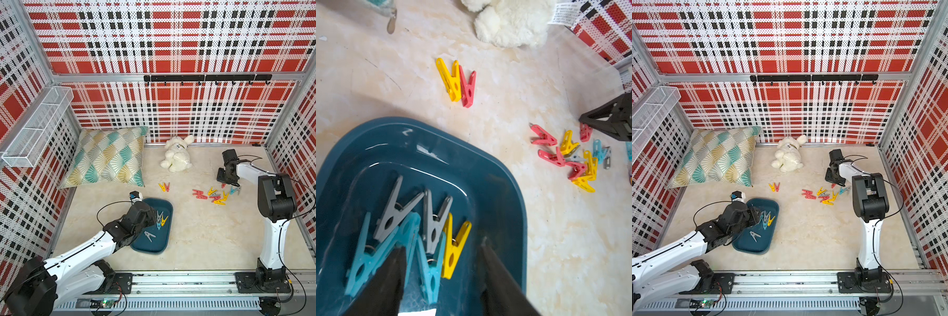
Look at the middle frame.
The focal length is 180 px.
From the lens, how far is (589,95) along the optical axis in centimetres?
50.5

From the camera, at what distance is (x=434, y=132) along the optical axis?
129 mm

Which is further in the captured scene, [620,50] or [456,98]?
[620,50]

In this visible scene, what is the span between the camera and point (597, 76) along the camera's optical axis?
0.572 m

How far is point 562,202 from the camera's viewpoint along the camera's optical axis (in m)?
0.330

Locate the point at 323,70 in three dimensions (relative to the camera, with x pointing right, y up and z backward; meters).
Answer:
(-0.143, 0.078, -0.144)

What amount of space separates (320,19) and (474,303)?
0.999ft

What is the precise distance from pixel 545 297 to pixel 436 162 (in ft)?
0.747

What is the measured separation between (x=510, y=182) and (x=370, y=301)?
13.6cm

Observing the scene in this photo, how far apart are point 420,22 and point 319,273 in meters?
0.280

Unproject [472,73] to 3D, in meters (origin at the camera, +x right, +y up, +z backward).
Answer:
(-0.005, 0.114, -0.257)

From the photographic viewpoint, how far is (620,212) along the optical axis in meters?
0.448

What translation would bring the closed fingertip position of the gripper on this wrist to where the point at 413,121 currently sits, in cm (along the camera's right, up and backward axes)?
(-2.5, 7.4, -2.6)

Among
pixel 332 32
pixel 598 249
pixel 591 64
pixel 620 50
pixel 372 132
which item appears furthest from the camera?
pixel 620 50

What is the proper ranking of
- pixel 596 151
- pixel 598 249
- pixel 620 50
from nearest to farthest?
pixel 598 249 < pixel 596 151 < pixel 620 50

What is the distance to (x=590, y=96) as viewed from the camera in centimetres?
50.7

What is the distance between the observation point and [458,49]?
26.0cm

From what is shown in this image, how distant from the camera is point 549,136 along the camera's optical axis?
0.330m

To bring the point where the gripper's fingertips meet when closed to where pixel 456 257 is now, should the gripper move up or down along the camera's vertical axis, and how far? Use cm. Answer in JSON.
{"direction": "down", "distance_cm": 4.2}

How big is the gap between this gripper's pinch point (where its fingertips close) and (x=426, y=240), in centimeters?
7.6

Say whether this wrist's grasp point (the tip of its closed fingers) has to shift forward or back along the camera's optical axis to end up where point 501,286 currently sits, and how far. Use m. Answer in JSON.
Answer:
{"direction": "back", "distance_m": 0.025}

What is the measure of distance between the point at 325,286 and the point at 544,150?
1.090ft

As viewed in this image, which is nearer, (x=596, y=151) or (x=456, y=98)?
(x=456, y=98)

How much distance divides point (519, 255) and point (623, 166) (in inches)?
19.32

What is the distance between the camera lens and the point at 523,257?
0.159 m

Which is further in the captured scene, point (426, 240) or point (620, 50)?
point (620, 50)

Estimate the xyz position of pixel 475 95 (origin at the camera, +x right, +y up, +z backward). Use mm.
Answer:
(0, 85, -262)
